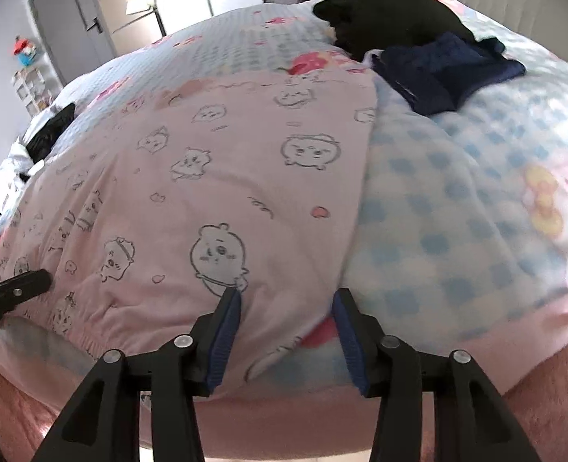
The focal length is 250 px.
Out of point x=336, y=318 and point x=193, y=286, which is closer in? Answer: point x=336, y=318
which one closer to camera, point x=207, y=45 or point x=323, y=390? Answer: point x=323, y=390
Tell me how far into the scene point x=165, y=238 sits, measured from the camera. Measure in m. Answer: approx. 0.152 m
